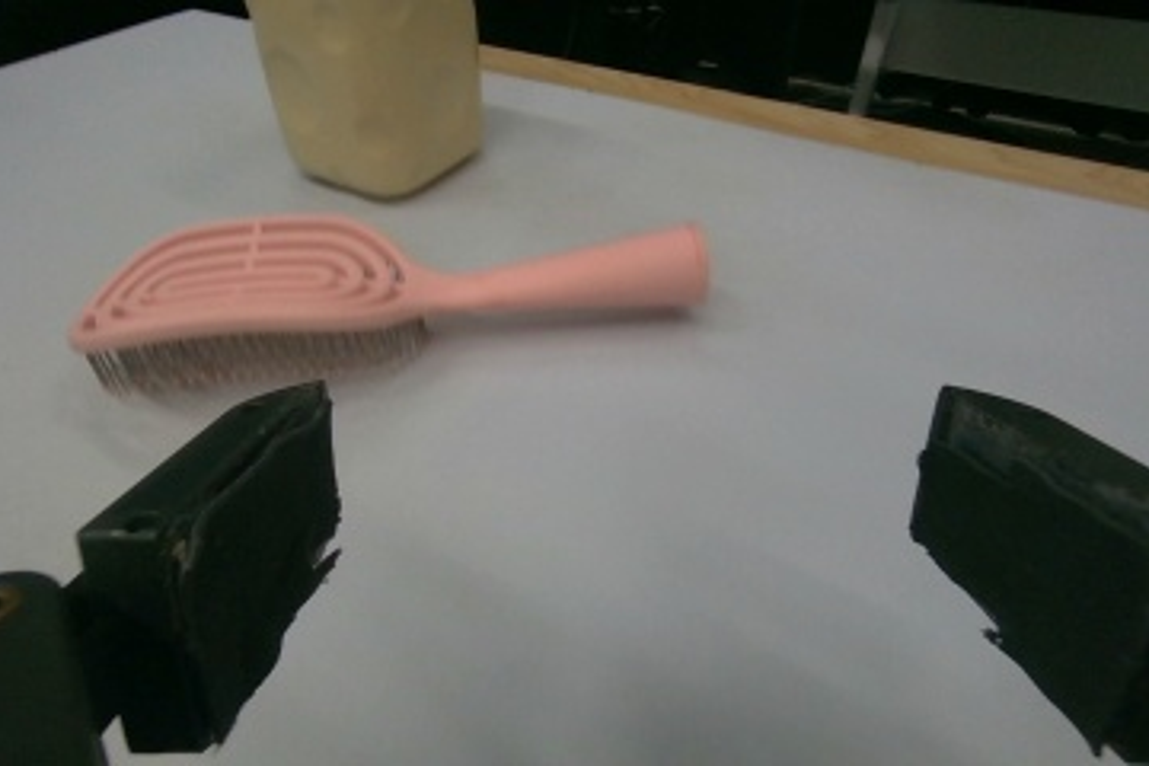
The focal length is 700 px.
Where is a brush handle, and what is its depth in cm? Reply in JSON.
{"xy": [636, 272], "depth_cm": 24.7}
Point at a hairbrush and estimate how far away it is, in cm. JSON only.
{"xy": [288, 295], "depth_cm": 23.4}
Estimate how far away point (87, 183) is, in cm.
36.5
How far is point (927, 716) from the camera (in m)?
0.160
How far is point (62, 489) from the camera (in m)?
0.214
